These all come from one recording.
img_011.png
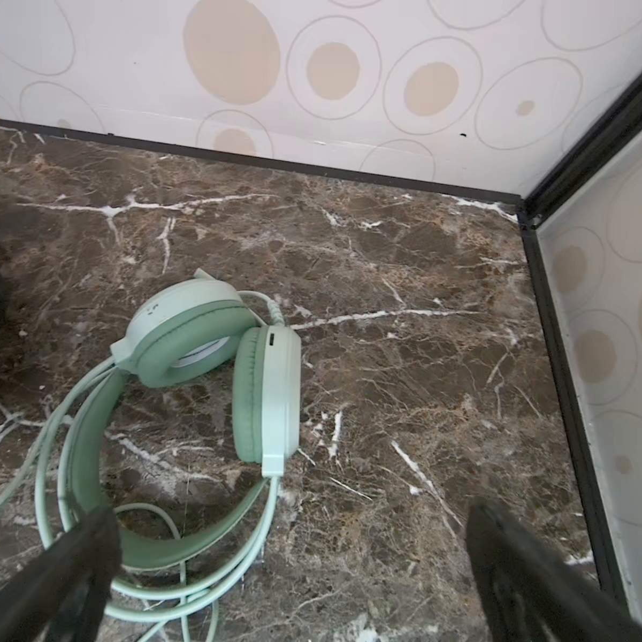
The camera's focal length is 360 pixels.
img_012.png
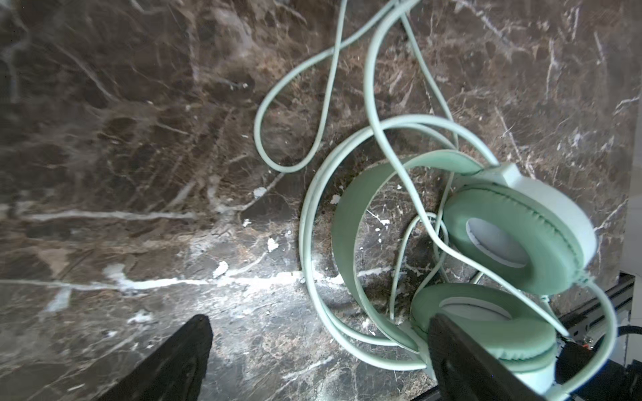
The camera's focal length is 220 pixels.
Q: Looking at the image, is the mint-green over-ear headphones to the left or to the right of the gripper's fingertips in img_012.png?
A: right
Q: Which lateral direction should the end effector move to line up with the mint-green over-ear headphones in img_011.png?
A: left
